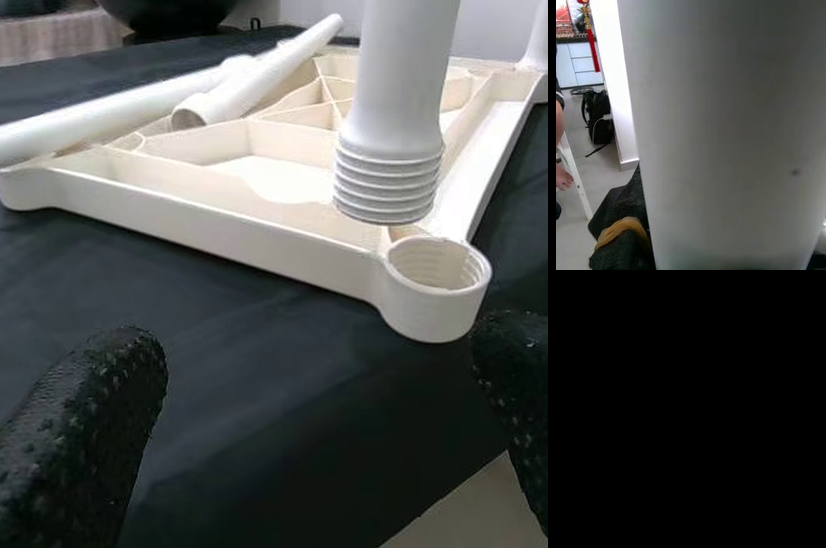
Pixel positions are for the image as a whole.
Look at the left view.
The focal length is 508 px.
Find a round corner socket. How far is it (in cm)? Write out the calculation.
Position in the image: (436, 266)
Edge pixels: (420, 341), (442, 239)
Span in pixels = √((442 - 420)² + (341 - 239)²) = 104 px
True span ≈ 5.0 cm
Depth = focal length · true span / span in pixels = 508 · 5.0 / 104 = 24.4 cm
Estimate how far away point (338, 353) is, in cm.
23.5
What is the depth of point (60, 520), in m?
0.059
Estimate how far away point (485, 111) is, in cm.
49.5
